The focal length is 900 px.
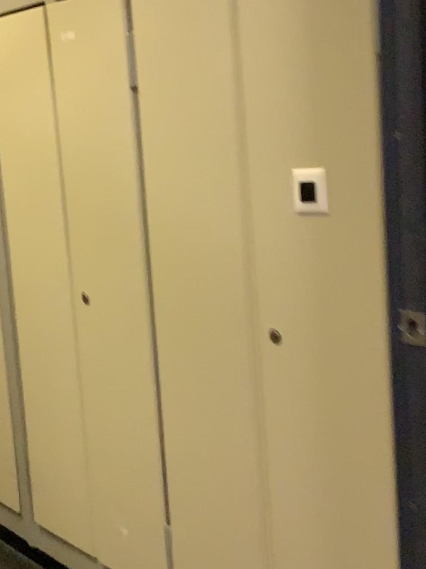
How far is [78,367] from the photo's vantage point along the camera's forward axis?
101 inches

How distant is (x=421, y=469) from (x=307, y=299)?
1.53 ft

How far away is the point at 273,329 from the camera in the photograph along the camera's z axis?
192 cm

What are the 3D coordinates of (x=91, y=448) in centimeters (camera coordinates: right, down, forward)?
(-35, 47, 258)

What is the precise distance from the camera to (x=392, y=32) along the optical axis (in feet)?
4.47

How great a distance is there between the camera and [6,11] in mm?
2575

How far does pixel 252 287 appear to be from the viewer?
1.94m

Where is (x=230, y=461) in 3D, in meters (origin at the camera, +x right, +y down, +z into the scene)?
(0.04, 0.41, 2.10)

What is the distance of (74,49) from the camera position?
2317mm

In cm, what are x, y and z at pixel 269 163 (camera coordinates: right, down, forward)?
(11, -25, 184)

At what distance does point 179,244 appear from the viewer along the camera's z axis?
211 cm

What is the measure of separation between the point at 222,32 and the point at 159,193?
44cm

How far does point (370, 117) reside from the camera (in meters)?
1.62

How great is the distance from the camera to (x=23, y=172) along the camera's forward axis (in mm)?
2628
